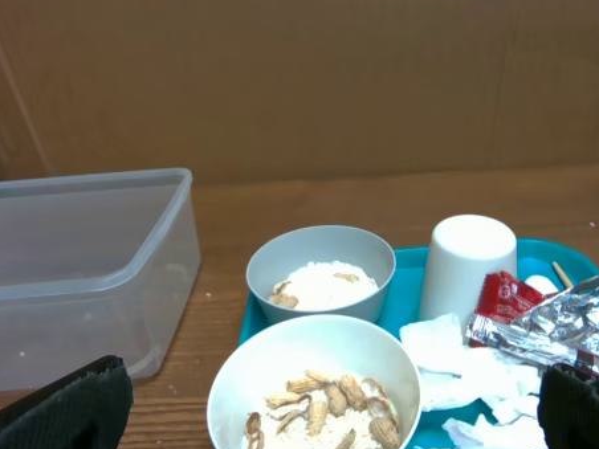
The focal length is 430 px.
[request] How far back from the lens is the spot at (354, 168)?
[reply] ~62 centimeters
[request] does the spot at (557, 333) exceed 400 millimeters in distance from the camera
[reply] nope
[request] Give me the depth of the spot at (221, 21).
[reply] ~54 centimeters
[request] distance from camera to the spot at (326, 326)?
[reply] ~29 centimeters
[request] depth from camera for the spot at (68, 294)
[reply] ~27 centimeters
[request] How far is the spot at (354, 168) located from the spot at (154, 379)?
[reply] ~40 centimeters
